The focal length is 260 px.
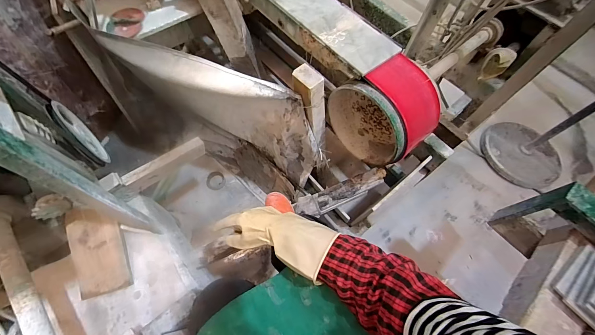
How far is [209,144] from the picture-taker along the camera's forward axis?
1355mm

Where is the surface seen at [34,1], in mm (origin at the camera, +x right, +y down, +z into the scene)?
(-882, -557, 882)

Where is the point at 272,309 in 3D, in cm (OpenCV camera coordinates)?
(-4.4, 24.5, 45.5)

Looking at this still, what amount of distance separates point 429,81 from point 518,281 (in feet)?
1.793

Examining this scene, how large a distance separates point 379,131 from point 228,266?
84.6 cm

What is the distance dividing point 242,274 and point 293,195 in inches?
16.22

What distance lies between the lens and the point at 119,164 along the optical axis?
1.304 meters

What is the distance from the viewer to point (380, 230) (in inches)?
49.05

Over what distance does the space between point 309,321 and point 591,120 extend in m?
2.134

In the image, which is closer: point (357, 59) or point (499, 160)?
point (357, 59)

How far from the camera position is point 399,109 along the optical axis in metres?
0.646

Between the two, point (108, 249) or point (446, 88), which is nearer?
point (108, 249)

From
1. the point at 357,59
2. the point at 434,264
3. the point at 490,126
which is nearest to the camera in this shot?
the point at 357,59

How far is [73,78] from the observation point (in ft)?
3.671

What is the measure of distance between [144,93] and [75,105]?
0.341 meters

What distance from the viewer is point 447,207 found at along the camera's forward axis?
1336 millimetres

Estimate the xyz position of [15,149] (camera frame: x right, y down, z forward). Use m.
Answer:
(-0.399, -0.025, 0.372)

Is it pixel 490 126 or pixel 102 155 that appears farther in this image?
pixel 490 126

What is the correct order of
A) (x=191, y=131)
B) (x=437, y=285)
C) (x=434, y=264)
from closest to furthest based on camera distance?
(x=437, y=285), (x=434, y=264), (x=191, y=131)

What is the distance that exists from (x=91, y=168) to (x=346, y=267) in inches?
31.93

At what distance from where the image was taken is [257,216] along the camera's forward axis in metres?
0.478

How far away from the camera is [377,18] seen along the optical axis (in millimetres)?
1263

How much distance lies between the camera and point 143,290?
731 mm
